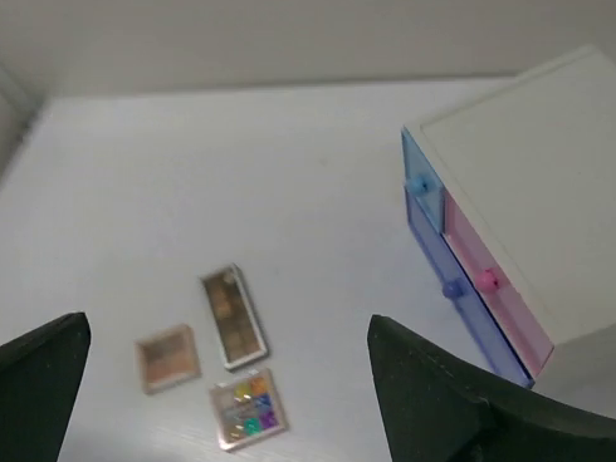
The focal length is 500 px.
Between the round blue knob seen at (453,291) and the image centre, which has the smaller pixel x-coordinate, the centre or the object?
the centre
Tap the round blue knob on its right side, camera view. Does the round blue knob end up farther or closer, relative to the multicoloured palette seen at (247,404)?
closer
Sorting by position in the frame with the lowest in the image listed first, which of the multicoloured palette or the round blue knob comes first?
the multicoloured palette
